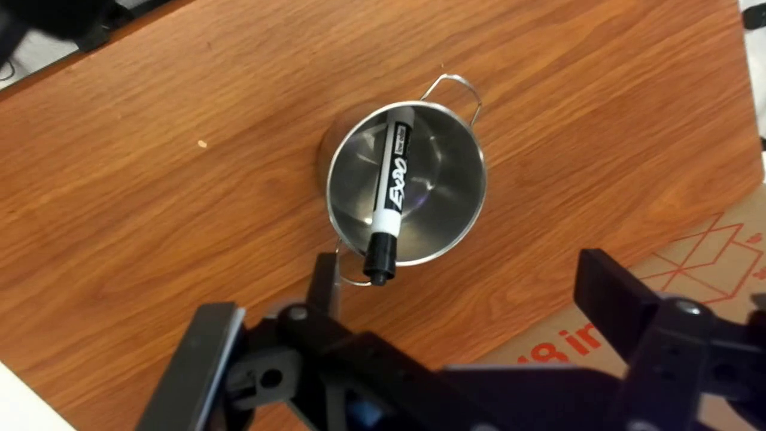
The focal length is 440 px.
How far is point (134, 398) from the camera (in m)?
0.318
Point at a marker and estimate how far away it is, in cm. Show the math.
Location: (389, 195)
Opposite edges: (377, 285), (399, 107)
Span in the image = sqrt((399 - 377)^2 + (285 - 107)^2) = 179 px
True span ≈ 10.9 cm
Distance from the camera = focal length * true span / span in the image = 440 * 10.9 / 179 = 26.8 cm
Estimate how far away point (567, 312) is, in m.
0.384
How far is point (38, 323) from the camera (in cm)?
28.7
